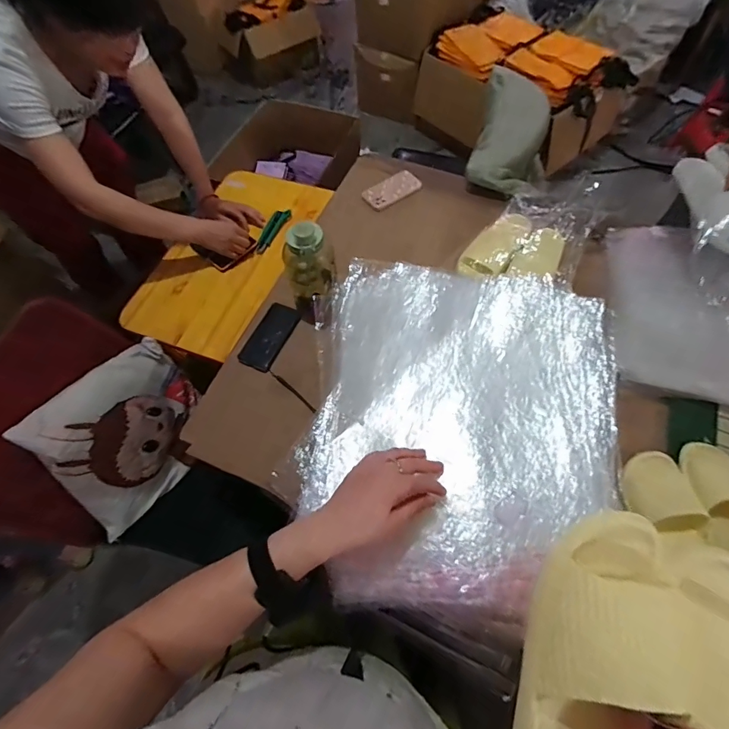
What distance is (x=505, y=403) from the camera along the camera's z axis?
54.7 cm

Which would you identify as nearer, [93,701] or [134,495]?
[93,701]

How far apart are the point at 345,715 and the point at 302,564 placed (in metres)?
0.13

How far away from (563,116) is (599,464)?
207.6 centimetres

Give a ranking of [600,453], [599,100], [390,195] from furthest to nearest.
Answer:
[599,100]
[390,195]
[600,453]

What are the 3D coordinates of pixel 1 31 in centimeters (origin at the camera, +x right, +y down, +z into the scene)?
(-66.2, -60.8, 74.7)

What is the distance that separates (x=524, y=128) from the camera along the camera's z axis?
1.19m

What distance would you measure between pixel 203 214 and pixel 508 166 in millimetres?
870

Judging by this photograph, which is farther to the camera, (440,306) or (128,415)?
(128,415)

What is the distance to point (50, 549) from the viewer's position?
1332 millimetres

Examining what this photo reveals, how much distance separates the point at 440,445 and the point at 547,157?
82.17 inches

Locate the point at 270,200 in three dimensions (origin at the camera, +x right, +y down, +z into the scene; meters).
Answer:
(-0.277, -0.481, 1.204)

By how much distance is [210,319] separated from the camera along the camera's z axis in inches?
39.81

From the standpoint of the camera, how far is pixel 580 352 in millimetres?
576

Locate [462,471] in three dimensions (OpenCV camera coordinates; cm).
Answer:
(12.1, 13.3, 50.9)

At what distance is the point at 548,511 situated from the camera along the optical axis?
47.5cm

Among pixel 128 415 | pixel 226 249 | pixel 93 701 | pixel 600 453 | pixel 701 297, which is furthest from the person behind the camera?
pixel 226 249

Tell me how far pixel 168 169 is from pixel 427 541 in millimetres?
2545

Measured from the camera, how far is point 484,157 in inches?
45.09

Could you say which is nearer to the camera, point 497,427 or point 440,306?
point 497,427

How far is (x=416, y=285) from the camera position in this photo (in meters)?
0.62

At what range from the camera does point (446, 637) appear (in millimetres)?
474

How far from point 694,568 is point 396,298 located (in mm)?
441
